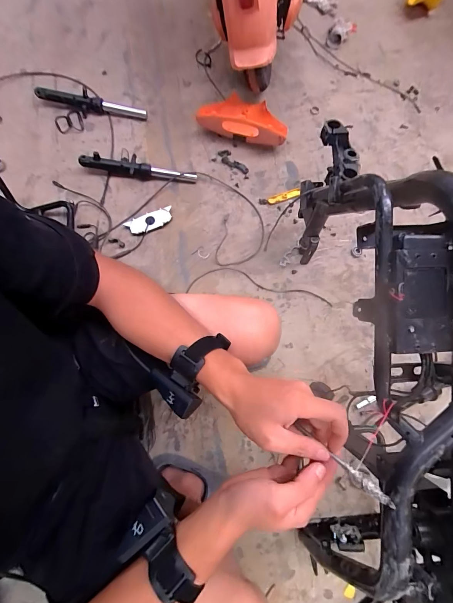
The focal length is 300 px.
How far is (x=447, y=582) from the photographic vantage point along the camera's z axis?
0.37 metres

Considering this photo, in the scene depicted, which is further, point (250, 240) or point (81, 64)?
point (81, 64)

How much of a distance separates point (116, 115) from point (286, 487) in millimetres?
1166

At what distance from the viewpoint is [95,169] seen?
3.076ft

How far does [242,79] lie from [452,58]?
0.87 metres

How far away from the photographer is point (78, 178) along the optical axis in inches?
37.17

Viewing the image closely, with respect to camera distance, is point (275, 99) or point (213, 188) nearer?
point (213, 188)

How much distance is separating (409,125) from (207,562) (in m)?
1.40

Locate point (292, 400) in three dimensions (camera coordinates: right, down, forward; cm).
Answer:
(6.5, 9.7, 29.3)

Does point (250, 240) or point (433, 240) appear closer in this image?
point (433, 240)

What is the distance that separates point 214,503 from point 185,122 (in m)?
1.11

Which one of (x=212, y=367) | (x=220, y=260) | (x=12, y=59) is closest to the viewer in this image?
(x=212, y=367)

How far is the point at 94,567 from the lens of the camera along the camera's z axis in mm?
363

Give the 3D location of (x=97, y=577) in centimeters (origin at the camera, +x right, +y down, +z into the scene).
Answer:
(-15.4, 33.0, 35.8)

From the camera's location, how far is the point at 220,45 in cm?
114.2

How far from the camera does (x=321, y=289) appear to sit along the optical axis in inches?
34.98

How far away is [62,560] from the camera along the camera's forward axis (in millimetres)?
364

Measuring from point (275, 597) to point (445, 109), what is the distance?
1.65 metres

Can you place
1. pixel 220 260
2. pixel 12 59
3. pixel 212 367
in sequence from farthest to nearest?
pixel 12 59 → pixel 220 260 → pixel 212 367

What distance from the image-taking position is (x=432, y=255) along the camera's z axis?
344 mm

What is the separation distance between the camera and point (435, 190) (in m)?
0.38

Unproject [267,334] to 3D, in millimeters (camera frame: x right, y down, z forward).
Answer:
(55, 45, 407)

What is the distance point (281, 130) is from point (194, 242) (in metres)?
0.52
